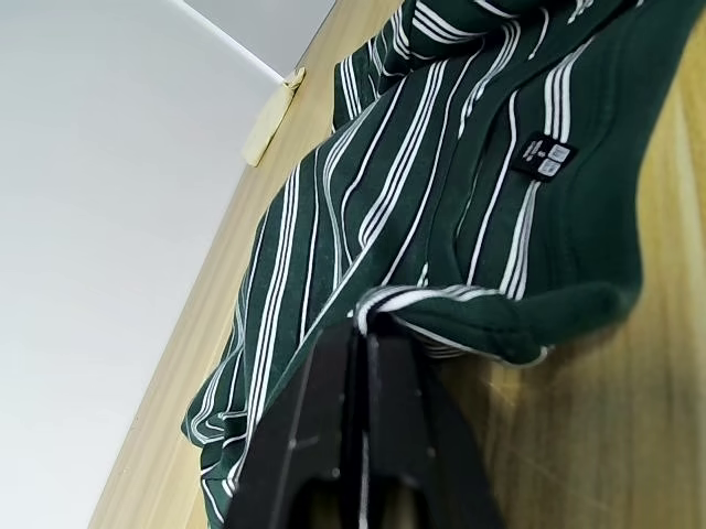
Would you say the small black label at (543, 153) sits under 50mm away from the camera? (yes/no)
Answer: no
Estimate the camera's range to the point at (148, 87). Roughly is fine. Tell me briefly.
Answer: 704mm, roughly.
Which sits in front relative to the camera, the point at (82, 61) or the point at (684, 291)? Answer in a sentence.
Answer: The point at (684, 291) is closer to the camera.
